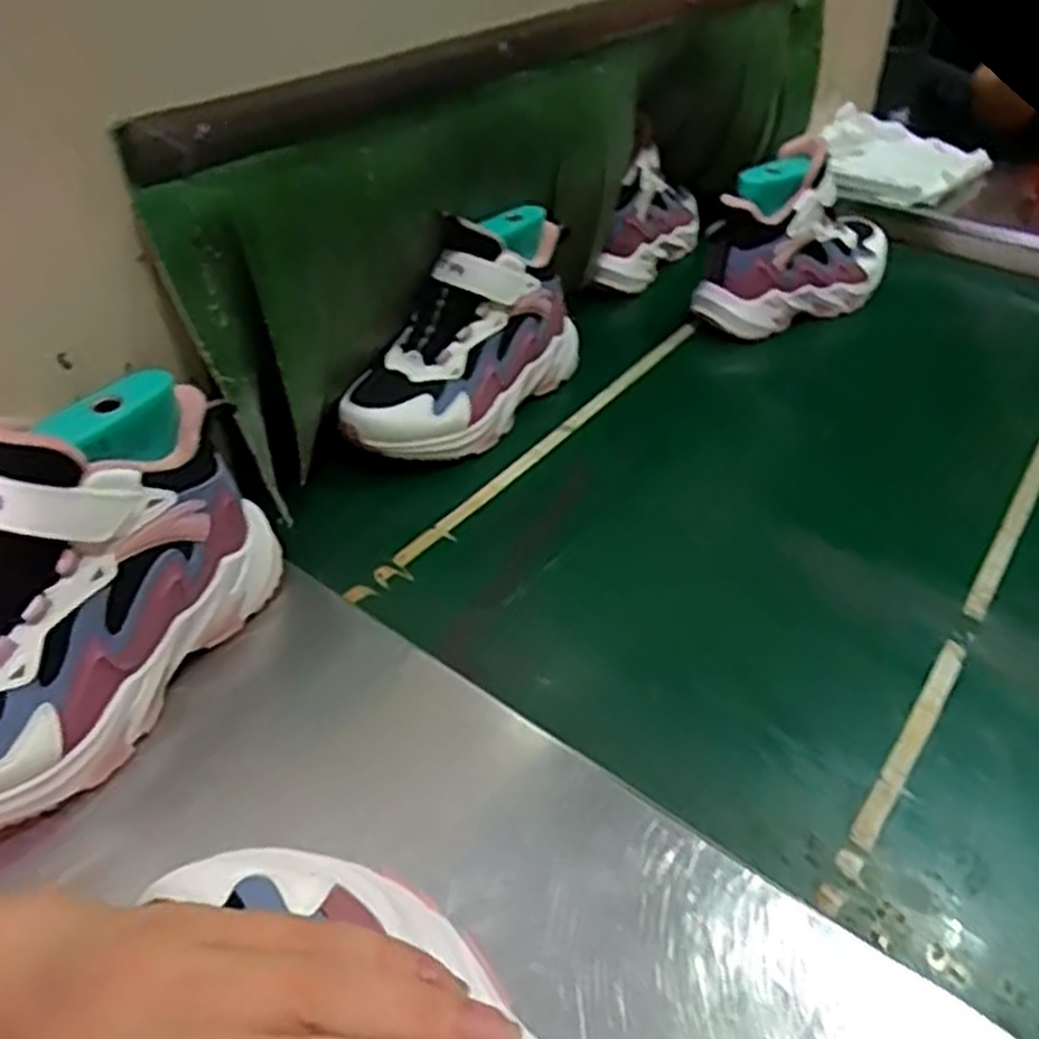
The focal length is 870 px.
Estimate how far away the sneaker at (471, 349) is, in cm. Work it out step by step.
Opposite edges: (544, 208), (405, 460)
Physical size across the line of sight ~ 21.6 cm
Size in the image = sqrt((544 - 405)**2 + (460 - 208)**2) = 288 px
Distance from the camera = focal length * physical size / size in the image = 870 * 21.6 / 288 = 65.2 cm
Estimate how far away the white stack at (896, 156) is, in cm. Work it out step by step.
Opposite edges: (827, 123), (980, 178)
Physical size across the line of sight ~ 18.8 cm
Size in the image = sqrt((980 - 827)**2 + (178 - 123)**2) = 163 px
Distance from the camera = focal length * physical size / size in the image = 870 * 18.8 / 163 = 100.3 cm
